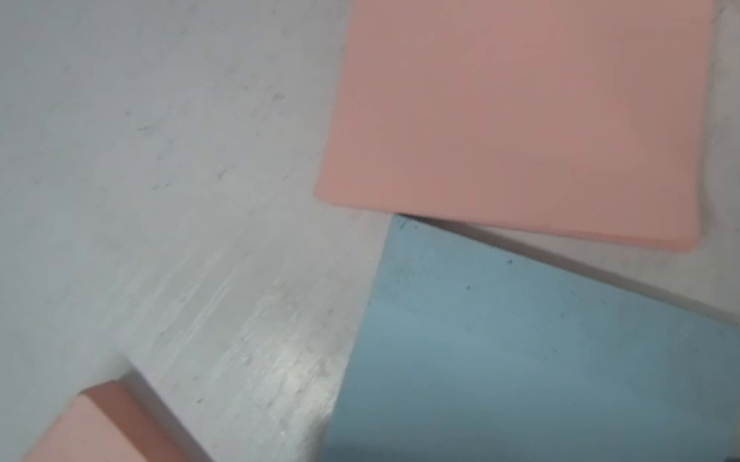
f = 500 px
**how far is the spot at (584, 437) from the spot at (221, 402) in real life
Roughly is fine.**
~3 in

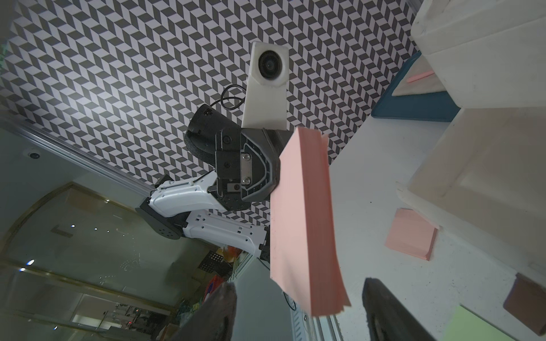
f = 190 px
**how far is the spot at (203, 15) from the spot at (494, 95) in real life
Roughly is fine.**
~24 in

